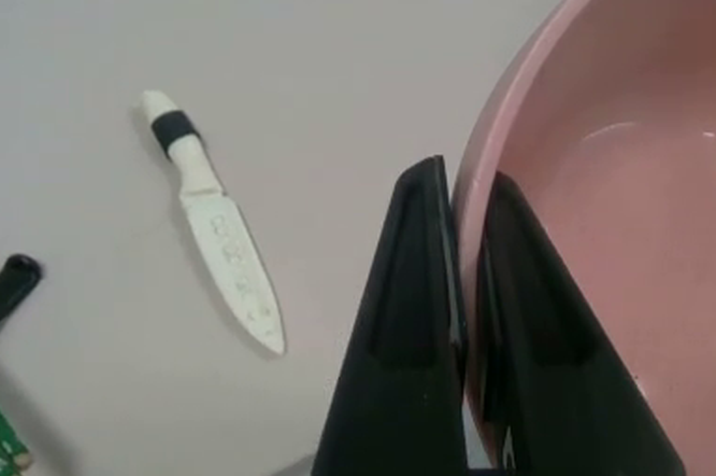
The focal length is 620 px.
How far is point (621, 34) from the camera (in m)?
0.138
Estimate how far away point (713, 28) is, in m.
0.144
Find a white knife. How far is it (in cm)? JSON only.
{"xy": [215, 217], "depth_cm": 33.7}
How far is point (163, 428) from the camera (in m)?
0.264
